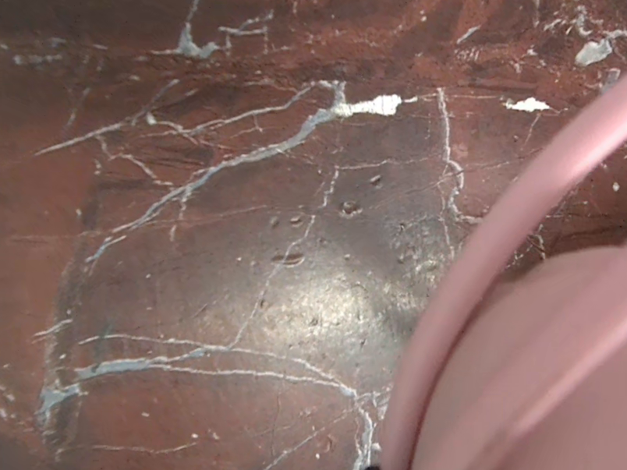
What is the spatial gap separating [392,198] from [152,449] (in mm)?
118

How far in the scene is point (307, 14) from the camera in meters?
0.153

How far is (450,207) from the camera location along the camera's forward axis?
0.177 meters

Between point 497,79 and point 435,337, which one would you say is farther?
point 497,79

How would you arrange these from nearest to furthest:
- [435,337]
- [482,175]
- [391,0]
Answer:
[435,337] → [391,0] → [482,175]

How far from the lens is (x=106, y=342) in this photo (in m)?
0.186

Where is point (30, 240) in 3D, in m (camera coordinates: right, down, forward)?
(-0.082, 0.001, 0.173)

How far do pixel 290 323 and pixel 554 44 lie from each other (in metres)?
0.125

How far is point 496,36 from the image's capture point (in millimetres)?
157

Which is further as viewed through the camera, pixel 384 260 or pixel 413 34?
pixel 384 260

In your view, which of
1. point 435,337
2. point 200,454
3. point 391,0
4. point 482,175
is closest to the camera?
point 435,337

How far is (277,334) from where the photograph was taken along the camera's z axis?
190 mm

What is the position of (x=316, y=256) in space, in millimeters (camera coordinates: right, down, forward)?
(2, 6, 180)

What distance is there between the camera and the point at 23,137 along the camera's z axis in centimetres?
16.2

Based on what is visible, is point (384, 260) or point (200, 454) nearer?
point (384, 260)

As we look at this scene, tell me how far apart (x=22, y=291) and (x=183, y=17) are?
0.093 m

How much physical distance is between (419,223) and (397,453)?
0.102 meters

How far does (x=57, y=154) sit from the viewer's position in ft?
0.539

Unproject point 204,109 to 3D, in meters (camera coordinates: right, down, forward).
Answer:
(-0.031, -0.035, 0.162)

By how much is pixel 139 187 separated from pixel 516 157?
0.400 feet

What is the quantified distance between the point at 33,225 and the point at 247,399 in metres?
0.087

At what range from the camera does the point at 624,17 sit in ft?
0.514

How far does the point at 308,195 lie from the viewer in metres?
0.173
